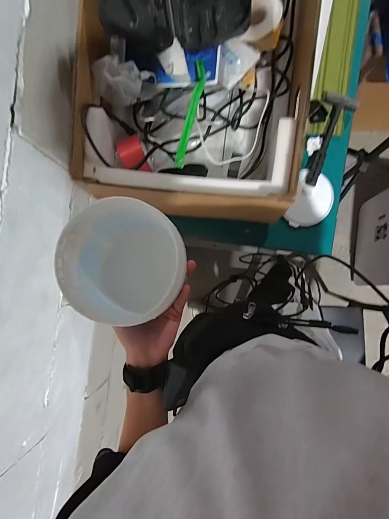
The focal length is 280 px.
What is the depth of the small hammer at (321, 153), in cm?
62.9
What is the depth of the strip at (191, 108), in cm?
50.5
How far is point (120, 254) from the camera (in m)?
0.29
